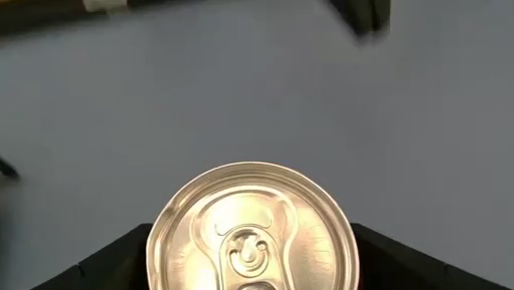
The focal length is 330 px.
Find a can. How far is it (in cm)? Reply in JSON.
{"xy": [253, 264], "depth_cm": 8.3}
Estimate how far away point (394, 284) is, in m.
0.079
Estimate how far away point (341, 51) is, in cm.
32.1
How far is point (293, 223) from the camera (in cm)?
8.6
